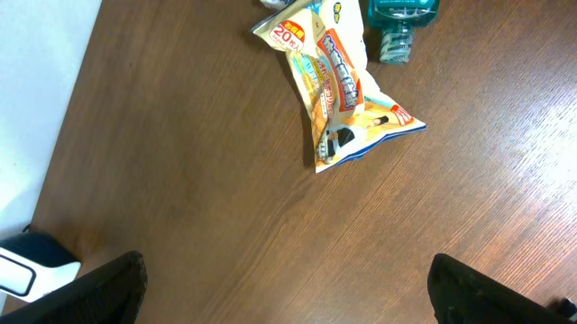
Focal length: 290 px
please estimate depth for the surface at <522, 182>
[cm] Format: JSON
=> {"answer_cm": 32.9}
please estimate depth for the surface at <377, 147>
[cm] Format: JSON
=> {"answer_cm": 36.7}
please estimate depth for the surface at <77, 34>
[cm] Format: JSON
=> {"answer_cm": 44.9}
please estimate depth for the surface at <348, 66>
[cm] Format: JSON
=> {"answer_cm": 29.1}
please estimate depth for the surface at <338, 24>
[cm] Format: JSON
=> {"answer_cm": 31.2}
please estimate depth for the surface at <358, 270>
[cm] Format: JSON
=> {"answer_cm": 39.7}
